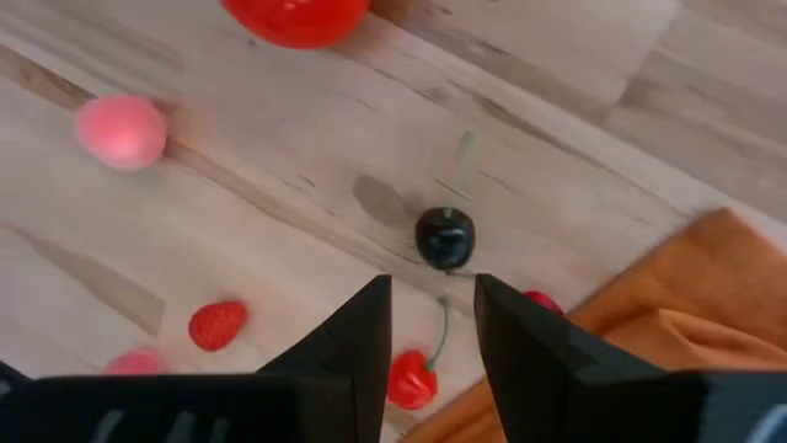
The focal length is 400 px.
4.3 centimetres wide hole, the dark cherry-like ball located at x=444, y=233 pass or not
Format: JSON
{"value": true}
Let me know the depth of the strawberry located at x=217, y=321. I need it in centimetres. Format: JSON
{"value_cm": 19.7}
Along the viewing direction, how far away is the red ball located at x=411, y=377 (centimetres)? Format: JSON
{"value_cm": 17.8}
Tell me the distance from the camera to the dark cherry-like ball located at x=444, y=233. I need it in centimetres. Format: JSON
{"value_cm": 15.1}
